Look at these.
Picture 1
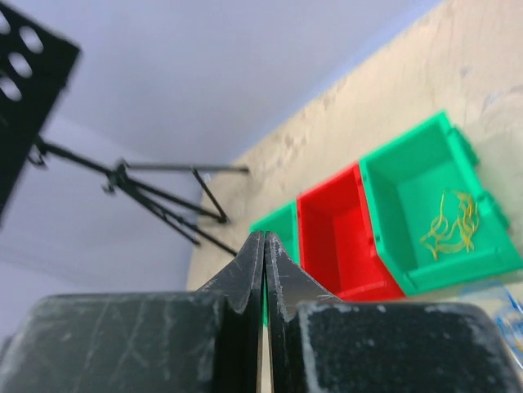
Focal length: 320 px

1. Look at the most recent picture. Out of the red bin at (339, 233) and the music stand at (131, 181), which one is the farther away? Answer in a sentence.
It would be the music stand.
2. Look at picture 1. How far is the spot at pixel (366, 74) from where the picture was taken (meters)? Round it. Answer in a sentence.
The camera is 0.63 metres from the spot at pixel (366, 74).
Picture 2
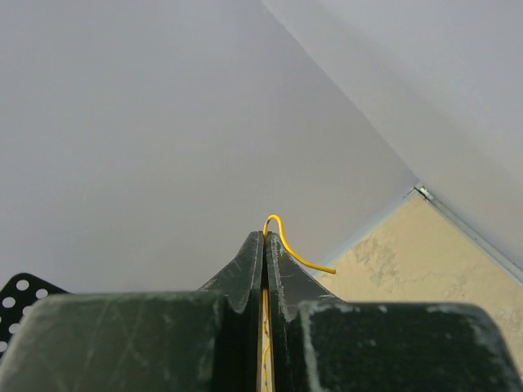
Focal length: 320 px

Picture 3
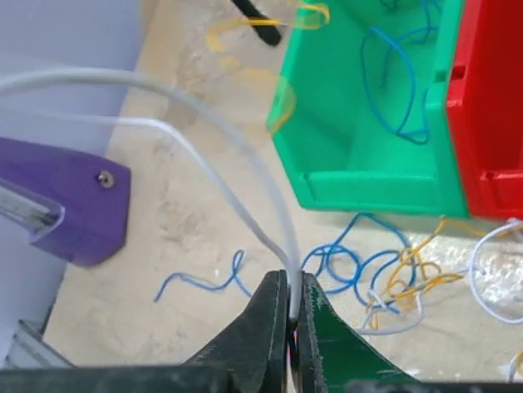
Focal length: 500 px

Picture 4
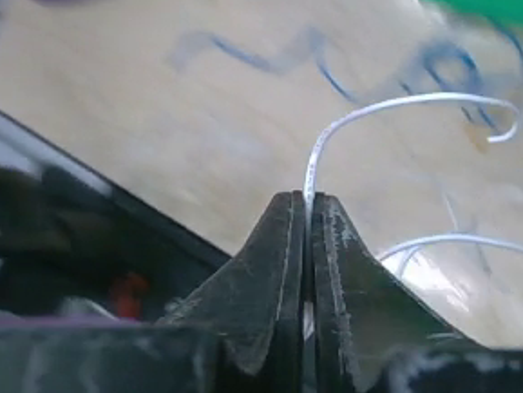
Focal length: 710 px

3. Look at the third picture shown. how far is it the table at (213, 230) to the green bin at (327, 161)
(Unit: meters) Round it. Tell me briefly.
Estimated: 0.15 metres.
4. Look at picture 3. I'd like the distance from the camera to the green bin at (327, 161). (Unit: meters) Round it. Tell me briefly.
Depth: 0.34 metres.
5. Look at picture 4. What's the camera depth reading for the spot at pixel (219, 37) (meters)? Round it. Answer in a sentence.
The camera is 0.52 metres from the spot at pixel (219, 37).
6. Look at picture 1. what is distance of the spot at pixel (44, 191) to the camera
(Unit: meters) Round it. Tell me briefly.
Looks like 0.79 metres.
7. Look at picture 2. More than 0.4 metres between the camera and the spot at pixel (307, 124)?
Yes
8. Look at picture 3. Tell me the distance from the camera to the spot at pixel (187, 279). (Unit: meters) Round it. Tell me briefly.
Estimated at 0.45 metres.
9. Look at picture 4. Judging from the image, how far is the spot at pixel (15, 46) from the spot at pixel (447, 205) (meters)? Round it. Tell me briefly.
Estimated: 0.41 metres.
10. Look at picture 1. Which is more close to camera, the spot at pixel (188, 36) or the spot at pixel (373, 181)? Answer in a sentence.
The spot at pixel (373, 181) is closer to the camera.
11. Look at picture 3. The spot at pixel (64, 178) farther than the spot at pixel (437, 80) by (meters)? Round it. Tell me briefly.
0.30 metres.
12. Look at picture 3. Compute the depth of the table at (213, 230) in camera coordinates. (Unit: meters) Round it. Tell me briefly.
Maybe 0.45 metres.
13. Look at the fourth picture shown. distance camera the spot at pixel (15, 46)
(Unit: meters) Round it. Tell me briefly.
0.63 metres from the camera.
